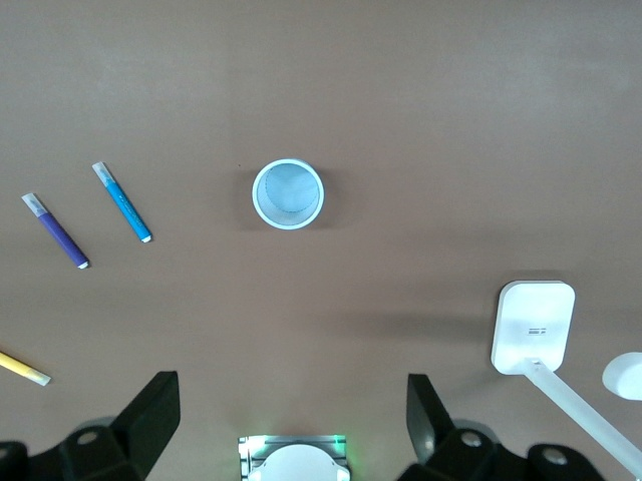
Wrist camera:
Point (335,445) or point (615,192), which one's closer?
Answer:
Point (615,192)
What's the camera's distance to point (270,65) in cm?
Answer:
53.7cm
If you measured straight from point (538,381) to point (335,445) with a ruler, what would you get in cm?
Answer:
36.8cm
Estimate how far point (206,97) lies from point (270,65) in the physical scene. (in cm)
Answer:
10.1cm
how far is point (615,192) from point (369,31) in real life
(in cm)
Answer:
45.0cm
